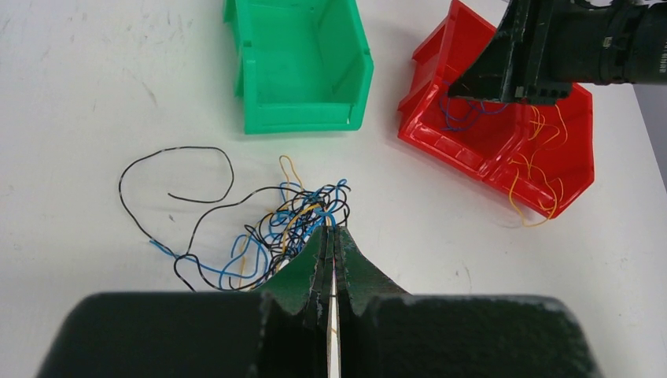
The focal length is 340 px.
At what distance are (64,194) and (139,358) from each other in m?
0.310

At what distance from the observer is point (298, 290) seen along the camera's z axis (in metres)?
0.077

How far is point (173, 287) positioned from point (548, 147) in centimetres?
48.6

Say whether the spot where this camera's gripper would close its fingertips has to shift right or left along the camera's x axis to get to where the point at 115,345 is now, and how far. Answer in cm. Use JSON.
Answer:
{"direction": "left", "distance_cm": 1.8}

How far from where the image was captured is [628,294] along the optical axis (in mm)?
488

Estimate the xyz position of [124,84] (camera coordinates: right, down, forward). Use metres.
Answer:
(-0.194, -0.098, 0.307)

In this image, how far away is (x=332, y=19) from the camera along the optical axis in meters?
0.362

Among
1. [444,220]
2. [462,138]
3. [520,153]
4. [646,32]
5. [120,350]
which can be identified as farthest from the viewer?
[520,153]

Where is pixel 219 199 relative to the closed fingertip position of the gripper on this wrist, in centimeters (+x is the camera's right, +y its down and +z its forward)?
(-10.7, -1.2, 16.1)

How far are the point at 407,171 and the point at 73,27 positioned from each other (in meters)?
0.357

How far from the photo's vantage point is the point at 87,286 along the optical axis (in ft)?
0.837

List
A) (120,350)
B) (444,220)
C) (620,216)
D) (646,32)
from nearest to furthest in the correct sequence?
(120,350) → (646,32) → (444,220) → (620,216)

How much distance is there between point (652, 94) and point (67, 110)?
3.093 ft

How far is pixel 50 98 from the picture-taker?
0.923ft

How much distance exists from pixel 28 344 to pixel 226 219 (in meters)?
0.158

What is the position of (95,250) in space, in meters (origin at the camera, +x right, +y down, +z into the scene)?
(-0.189, 0.044, 0.264)

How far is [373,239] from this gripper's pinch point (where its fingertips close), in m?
0.214

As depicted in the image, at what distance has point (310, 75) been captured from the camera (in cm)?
38.2

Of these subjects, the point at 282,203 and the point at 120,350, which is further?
the point at 282,203

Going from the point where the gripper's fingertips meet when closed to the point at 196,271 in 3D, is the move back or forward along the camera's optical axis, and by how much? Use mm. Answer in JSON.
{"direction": "forward", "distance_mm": 137}

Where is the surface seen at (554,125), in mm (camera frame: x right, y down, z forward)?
(302, -94, 471)

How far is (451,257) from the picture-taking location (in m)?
0.389

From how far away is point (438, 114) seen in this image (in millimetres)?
442

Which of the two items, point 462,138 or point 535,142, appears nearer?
point 462,138

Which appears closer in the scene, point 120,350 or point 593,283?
point 120,350

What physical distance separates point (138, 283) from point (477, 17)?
0.452 m

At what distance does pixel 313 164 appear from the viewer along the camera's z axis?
357mm
